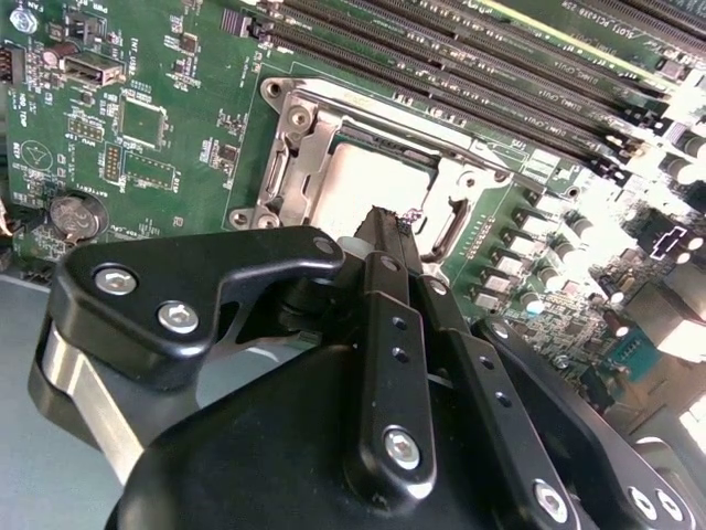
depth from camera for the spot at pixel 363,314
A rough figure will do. ~10 cm
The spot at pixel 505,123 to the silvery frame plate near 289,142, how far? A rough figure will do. ~8 cm
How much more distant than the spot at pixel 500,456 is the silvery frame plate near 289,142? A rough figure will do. ~10 cm
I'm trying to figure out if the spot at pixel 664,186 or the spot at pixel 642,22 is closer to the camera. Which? the spot at pixel 642,22
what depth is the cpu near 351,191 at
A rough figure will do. ~17 cm
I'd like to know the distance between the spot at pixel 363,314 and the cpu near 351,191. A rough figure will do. ~9 cm
